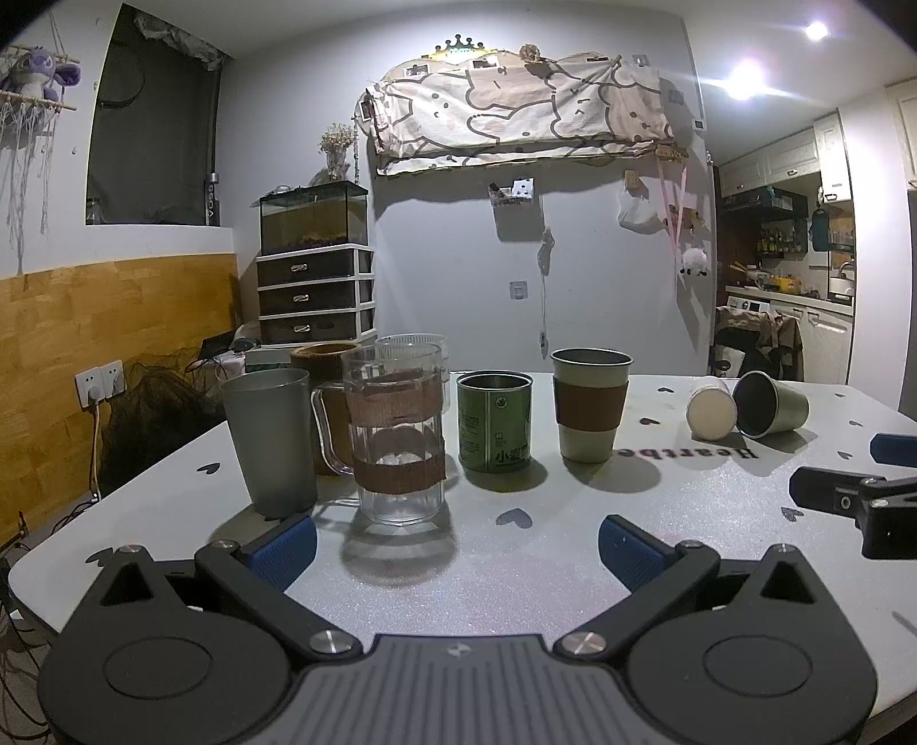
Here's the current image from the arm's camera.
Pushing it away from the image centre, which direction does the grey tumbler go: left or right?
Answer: Left
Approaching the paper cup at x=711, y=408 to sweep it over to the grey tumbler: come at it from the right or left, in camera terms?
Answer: Right
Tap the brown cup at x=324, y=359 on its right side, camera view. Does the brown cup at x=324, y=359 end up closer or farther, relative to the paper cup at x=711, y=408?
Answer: Farther
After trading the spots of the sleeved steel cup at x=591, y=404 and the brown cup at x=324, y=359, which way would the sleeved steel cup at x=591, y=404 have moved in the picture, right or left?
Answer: Left
